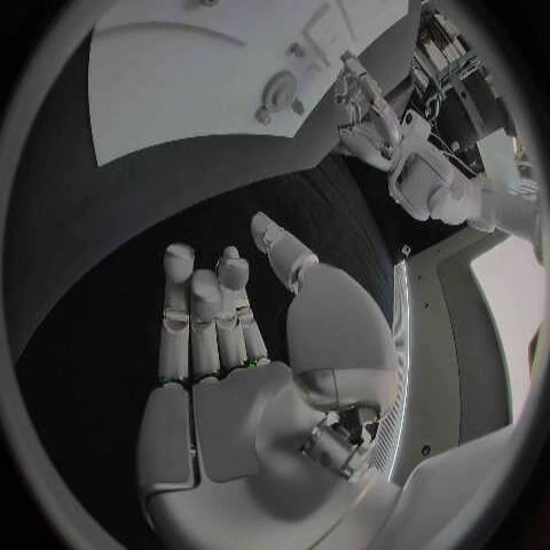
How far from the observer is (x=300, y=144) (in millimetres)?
413

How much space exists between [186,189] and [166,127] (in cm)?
12.6

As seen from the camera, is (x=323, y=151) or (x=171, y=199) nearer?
(x=171, y=199)

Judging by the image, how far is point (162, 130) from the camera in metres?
0.115

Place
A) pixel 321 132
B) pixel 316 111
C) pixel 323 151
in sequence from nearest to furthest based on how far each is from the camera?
pixel 316 111 < pixel 321 132 < pixel 323 151

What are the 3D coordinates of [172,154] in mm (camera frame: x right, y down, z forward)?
(-130, -128, 156)

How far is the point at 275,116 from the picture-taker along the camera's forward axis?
227mm

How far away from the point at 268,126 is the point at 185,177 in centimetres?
17.0

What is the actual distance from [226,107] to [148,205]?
16.5 cm

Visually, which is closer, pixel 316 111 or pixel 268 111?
pixel 268 111

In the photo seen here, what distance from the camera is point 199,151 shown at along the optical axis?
0.191 meters

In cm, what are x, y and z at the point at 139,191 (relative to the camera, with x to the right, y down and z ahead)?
(-18.1, -9.1, 15.4)

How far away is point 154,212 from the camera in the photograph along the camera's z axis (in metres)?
0.211

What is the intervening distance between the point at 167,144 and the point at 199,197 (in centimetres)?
15.3

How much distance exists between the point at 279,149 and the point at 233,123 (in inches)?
8.17

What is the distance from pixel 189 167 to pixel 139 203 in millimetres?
90

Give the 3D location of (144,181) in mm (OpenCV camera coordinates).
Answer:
(-168, -100, 151)

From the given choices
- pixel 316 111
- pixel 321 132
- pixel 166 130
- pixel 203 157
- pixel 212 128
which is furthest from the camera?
pixel 321 132

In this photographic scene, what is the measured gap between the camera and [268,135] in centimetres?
27.6

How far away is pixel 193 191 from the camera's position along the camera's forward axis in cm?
25.8

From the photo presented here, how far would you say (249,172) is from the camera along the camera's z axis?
14.17 inches

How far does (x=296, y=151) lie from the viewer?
17.22 inches

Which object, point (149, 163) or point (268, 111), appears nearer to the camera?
point (149, 163)
